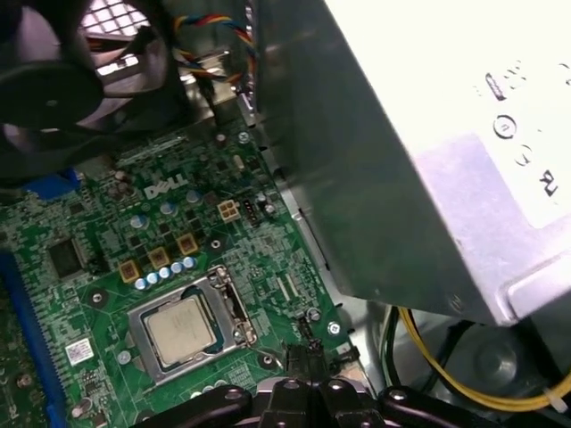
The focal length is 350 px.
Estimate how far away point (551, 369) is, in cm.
22.3
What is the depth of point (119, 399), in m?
0.198
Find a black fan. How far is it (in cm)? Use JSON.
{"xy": [64, 111], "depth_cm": 13.2}
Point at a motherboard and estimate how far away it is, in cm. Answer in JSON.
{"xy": [161, 283], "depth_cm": 21.0}
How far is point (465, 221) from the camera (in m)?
0.083
